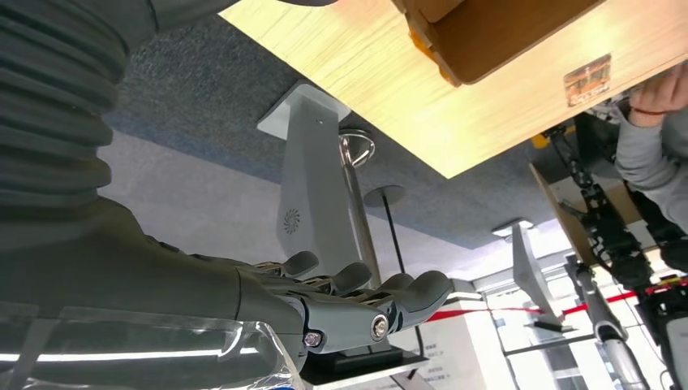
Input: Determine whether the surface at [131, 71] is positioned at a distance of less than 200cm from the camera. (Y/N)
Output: Y.
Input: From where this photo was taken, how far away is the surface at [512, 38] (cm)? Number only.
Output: 20.6
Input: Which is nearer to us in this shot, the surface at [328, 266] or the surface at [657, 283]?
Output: surface at [328, 266]
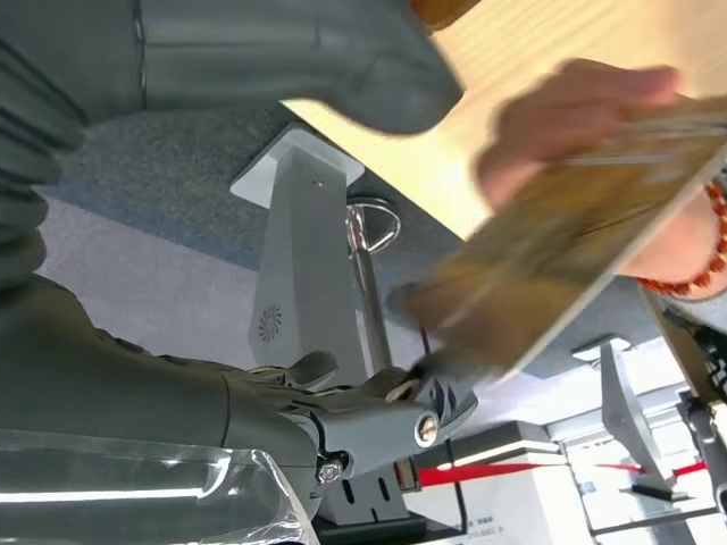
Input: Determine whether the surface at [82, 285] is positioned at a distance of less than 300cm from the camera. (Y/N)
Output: Y.
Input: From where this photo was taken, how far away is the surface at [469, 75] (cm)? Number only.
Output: 37.9
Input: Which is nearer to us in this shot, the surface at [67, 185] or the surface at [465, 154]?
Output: surface at [465, 154]
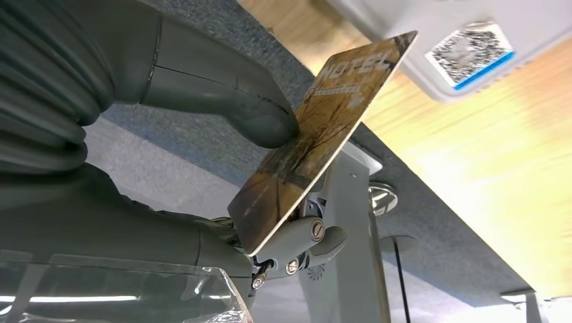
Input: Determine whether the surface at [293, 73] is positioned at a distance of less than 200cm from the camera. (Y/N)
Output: Y.
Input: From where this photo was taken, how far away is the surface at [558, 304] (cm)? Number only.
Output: 313.5
